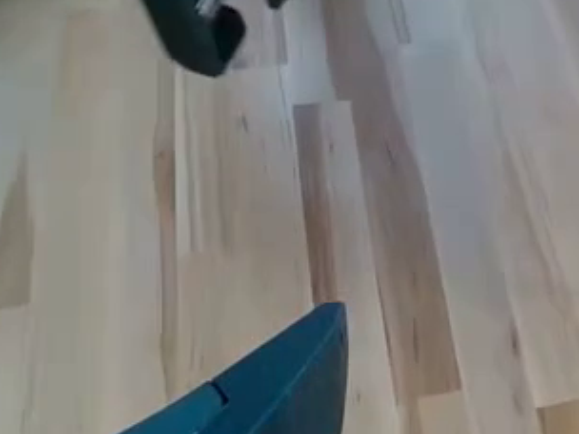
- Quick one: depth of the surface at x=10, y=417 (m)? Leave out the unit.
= 0.414
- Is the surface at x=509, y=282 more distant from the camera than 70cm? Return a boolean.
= False
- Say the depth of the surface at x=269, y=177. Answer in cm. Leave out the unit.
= 45.9
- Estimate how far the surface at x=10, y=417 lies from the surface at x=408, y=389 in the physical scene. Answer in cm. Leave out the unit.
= 24.1
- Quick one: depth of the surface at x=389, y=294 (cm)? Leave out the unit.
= 41.2
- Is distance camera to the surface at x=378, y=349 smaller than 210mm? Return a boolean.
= False
